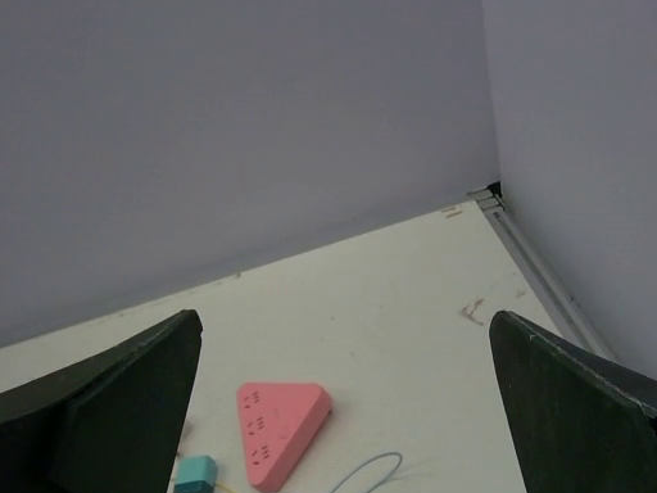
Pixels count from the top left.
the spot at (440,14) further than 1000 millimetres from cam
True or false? false
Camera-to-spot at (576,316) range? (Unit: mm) about 644 millimetres
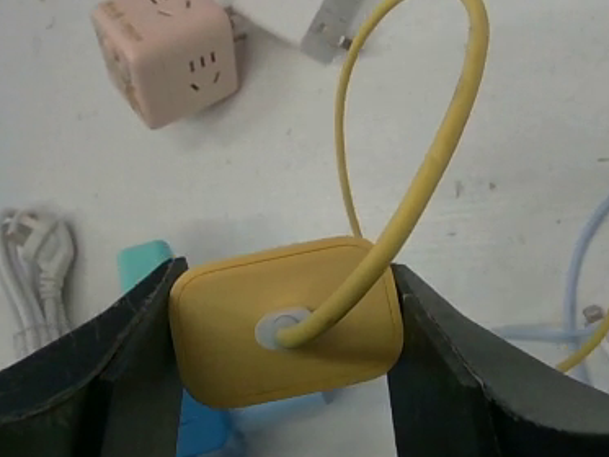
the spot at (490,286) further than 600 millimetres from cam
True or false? false
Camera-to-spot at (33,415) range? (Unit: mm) about 63 millimetres
